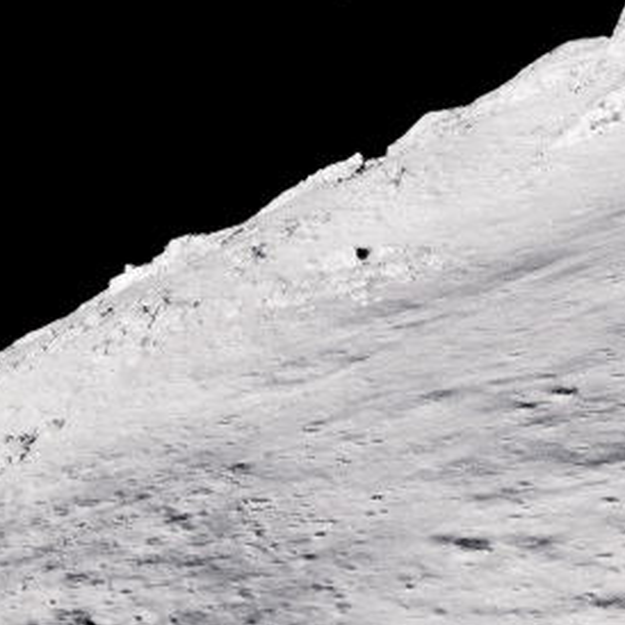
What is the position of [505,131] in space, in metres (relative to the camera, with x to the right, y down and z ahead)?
(14.99, -14.53, 57.91)

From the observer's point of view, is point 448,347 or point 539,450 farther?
point 448,347

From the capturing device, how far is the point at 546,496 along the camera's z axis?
15.7 meters

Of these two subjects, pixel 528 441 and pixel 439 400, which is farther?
pixel 439 400

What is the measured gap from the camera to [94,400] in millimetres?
41297

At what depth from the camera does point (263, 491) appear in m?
21.1

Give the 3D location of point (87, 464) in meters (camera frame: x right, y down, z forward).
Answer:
(-10.32, 6.72, 33.51)

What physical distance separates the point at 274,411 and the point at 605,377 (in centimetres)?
1266

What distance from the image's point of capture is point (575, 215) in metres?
40.0

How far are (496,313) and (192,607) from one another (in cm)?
1647

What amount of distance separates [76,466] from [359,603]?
2261 cm

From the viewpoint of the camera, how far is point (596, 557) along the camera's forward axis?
44.0 ft

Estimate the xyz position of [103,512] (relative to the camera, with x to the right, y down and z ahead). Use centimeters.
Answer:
(-715, 659, 2521)

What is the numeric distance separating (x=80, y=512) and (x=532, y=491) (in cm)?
1681

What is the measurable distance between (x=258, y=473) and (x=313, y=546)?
565 centimetres

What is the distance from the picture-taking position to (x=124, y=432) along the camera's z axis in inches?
1403

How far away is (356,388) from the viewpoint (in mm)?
26635

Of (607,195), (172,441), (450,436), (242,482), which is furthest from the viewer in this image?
(607,195)

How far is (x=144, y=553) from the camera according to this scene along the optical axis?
20249 mm

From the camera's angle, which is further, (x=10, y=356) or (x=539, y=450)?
(x=10, y=356)

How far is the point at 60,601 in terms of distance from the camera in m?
19.3

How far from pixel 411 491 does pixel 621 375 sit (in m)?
6.09

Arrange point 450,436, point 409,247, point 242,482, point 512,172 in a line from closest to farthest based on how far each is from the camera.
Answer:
1. point 450,436
2. point 242,482
3. point 409,247
4. point 512,172
